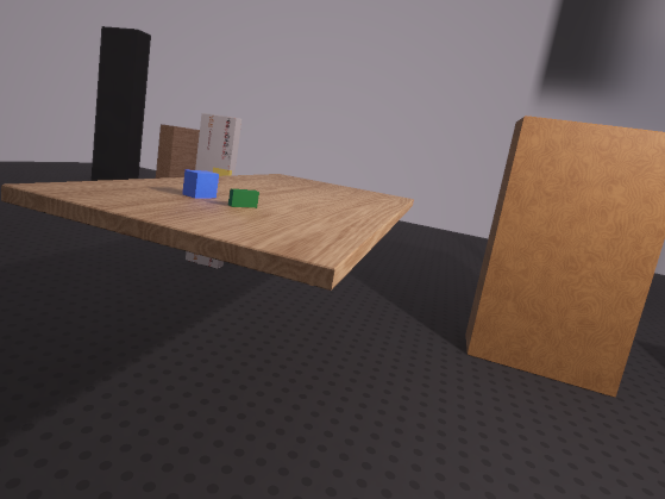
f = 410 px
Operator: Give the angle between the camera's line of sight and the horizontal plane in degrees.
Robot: around 14°
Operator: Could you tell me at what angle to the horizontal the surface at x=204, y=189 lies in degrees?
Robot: around 90°
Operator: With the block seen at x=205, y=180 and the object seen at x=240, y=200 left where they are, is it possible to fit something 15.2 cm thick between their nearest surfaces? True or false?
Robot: false
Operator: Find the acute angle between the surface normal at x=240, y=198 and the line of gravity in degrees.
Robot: around 90°
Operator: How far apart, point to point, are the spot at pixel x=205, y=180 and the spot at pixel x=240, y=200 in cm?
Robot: around 9.7 cm
